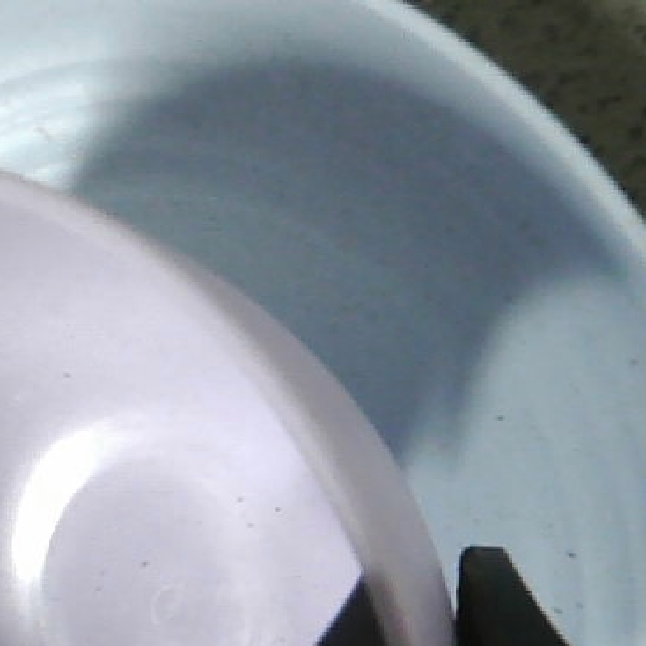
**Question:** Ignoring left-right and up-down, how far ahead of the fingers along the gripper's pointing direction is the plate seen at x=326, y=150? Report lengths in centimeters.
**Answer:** 4.9 cm

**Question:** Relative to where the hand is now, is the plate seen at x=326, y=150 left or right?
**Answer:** Left

